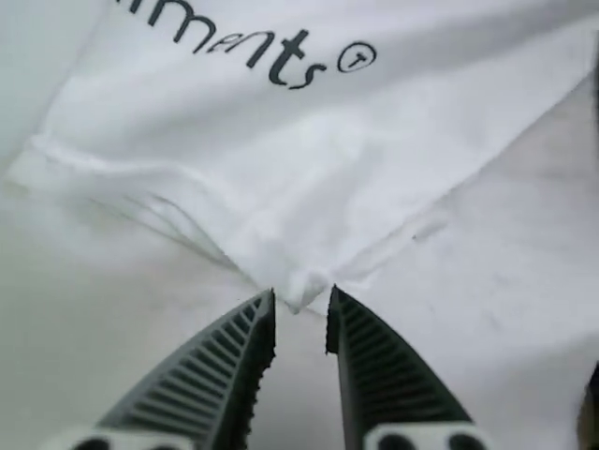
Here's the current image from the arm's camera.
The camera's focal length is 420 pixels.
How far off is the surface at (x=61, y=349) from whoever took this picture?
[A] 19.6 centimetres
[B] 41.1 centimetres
[A] 19.6 centimetres
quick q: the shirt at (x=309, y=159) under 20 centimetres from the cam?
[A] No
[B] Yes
[B] Yes
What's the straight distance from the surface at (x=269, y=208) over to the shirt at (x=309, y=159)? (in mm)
26 millimetres
